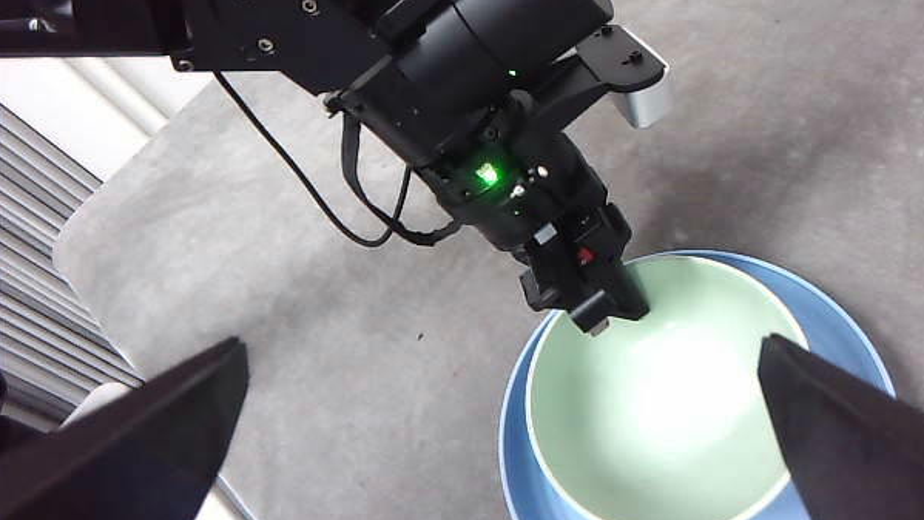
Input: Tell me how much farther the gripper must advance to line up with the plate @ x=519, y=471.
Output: About 19.1 centimeters.
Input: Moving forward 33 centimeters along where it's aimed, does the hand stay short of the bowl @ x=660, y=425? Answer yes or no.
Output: No.
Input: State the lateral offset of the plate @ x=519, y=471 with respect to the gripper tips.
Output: Right: 0.8 centimeters.
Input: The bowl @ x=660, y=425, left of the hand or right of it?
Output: Right.
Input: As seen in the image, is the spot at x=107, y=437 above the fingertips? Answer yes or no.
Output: No.
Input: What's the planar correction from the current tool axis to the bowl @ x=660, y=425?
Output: Right: 8.4 centimeters / down: 18.0 centimeters.
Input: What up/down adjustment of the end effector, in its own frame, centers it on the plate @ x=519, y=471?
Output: Down: 20.5 centimeters.
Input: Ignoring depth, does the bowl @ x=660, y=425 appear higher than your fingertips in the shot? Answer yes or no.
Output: No.
